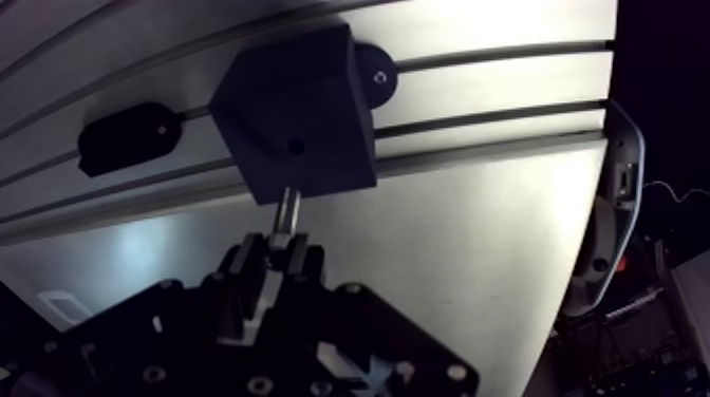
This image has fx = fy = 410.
Question: I'm trying to tell which is farther from the camera, the surface at column 269, row 249 or the surface at column 621, row 235. Use a full sentence.
Answer: Checking the surface at column 269, row 249 against the surface at column 621, row 235, the farther from the camera turns out to be the surface at column 621, row 235.

Question: Quick sanity check: the surface at column 419, row 232 more than 500 millimetres out from the camera?
Answer: no

Question: distance from camera to the surface at column 678, row 362? Use a full sentence.
Answer: The distance between the camera and the surface at column 678, row 362 comes out to 1310 millimetres.

Question: What distance is the surface at column 249, row 124 from the camera at? Use a full sentence.
Answer: Measured from the camera, the surface at column 249, row 124 is 203 millimetres away.

Question: If you measured from the camera, would the surface at column 79, row 112 or the surface at column 546, row 360 be closer? Use a full sentence.
Answer: Out of the surface at column 79, row 112 and the surface at column 546, row 360, closest to the camera is the surface at column 79, row 112.

